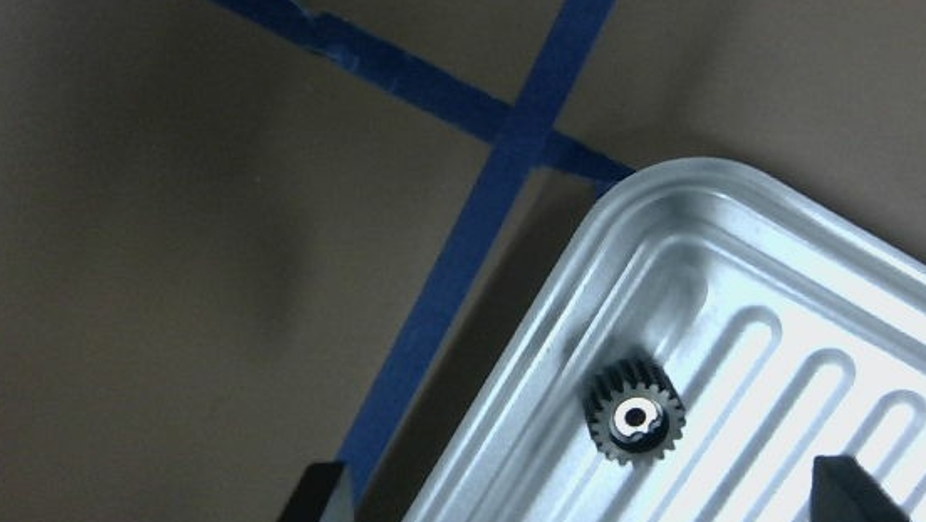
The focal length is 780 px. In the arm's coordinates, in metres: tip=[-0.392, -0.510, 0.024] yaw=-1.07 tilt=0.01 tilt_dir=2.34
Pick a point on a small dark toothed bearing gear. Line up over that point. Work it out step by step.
Small dark toothed bearing gear: at (636, 417)
Where the gripper would land: (570, 431)
Offset right in the image ≈ 0.015 m
Offset up in the image ≈ 0.007 m
Image right, in the arm's axes = (cos(yaw), sin(yaw)) = (cos(-1.07), sin(-1.07)) = (0.480, -0.877)
Image up, in the arm's axes = (-sin(yaw), cos(yaw)) = (0.877, 0.480)
Move = offset right × image right + offset up × image up = 0.015 × (0.480, -0.877) + 0.007 × (0.877, 0.480) = (0.013, -0.010) m
Goal = tip + move = (-0.392, -0.510) + (0.013, -0.010) = (-0.379, -0.520) m
Distance to move = √(0.013² + (-0.010)²) = 0.016 m
Lined up before the move (within 0.02 m)? 0.016 < 0.02, so yes
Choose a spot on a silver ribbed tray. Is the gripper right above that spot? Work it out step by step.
Silver ribbed tray: at (804, 339)
Where the gripper would land: (570, 431)
Offset right in the image ≈ 0.054 m
Offset up in the image ≈ 0.022 m
Image right, in the arm's axes = (cos(yaw), sin(yaw)) = (cos(-1.07), sin(-1.07)) = (0.480, -0.877)
Image up, in the arm's axes = (-sin(yaw), cos(yaw)) = (0.877, 0.480)
Move = offset right × image right + offset up × image up = 0.054 × (0.480, -0.877) + 0.022 × (0.877, 0.480) = (0.045, -0.037) m
Goal = tip + move = (-0.392, -0.510) + (0.045, -0.037) = (-0.347, -0.547) m
Distance to move = √(0.045² + (-0.037)²) = 0.058 m
Lined up (within 0.02 m)? 0.058 ≥ 0.02, so no
